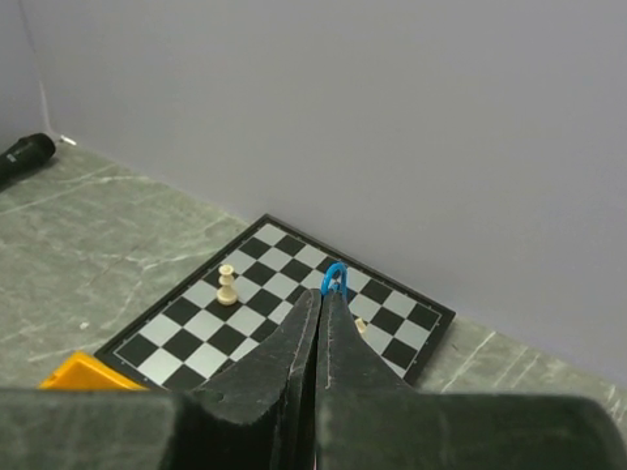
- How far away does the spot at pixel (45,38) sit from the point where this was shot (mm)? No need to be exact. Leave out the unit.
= 815
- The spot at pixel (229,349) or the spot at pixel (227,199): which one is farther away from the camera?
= spot at pixel (227,199)
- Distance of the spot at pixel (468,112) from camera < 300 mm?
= no
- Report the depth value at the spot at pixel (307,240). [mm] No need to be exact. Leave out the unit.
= 752
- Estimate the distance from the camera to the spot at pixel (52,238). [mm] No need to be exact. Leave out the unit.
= 742
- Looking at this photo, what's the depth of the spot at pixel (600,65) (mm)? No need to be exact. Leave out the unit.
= 459
